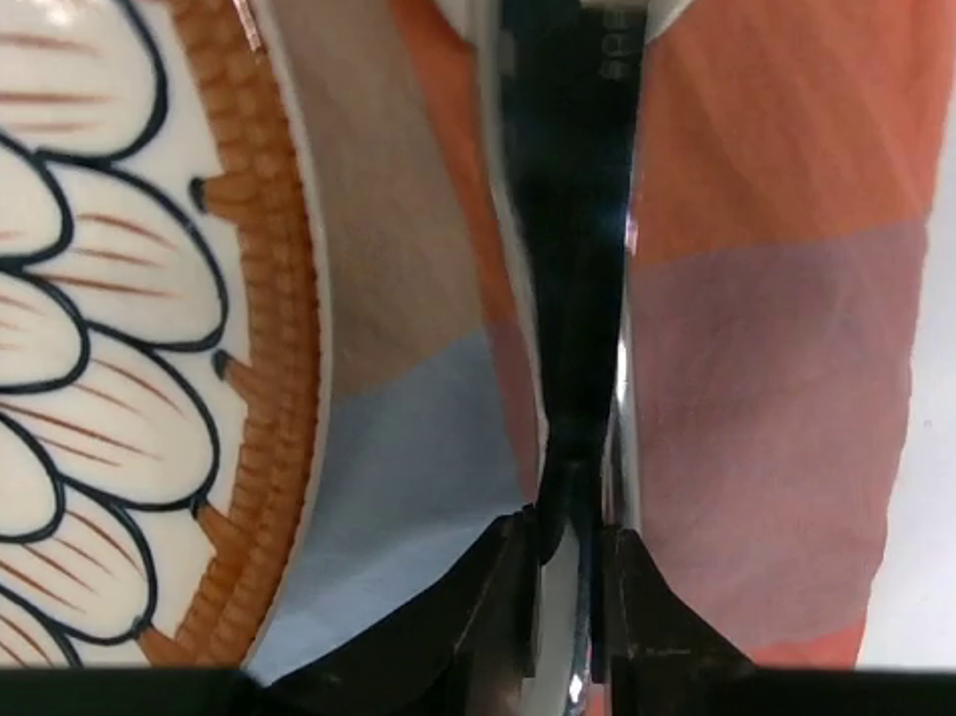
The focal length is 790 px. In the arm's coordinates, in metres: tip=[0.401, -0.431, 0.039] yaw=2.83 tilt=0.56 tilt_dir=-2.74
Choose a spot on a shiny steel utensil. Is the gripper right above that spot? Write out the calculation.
Shiny steel utensil: pixel (560, 33)
Where the gripper would land: (561, 540)
Gap right in the picture ≈ 0.001 m
Gap up in the picture ≈ 0.085 m
Picture right, in the arm's axes = (cos(yaw), sin(yaw)) = (cos(2.83), sin(2.83)) = (-0.952, 0.307)
Picture up, in the arm's axes = (-sin(yaw), cos(yaw)) = (-0.307, -0.952)
Move = gap right × picture right + gap up × picture up = 0.001 × (-0.952, 0.307) + 0.085 × (-0.307, -0.952) = (-0.027, -0.081) m
Goal = tip + move = (0.401, -0.431) + (-0.027, -0.081) = (0.374, -0.512) m
Distance to move = √((-0.027)² + (-0.081)²) = 0.085 m
Lined up (within 0.02 m)? 0.085 ≥ 0.02, so no
